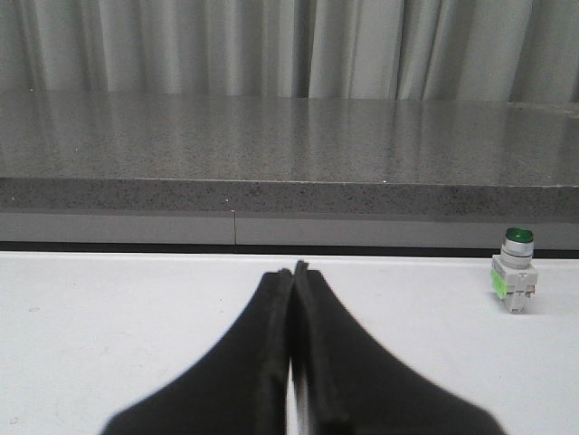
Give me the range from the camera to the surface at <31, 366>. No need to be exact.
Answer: About 36 centimetres.
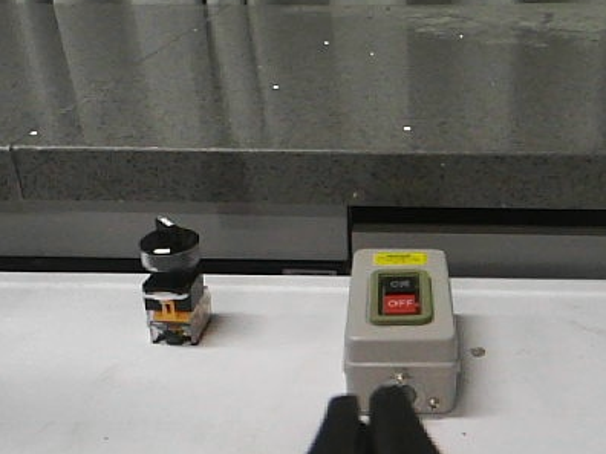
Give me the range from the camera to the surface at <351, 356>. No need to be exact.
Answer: About 38 centimetres.
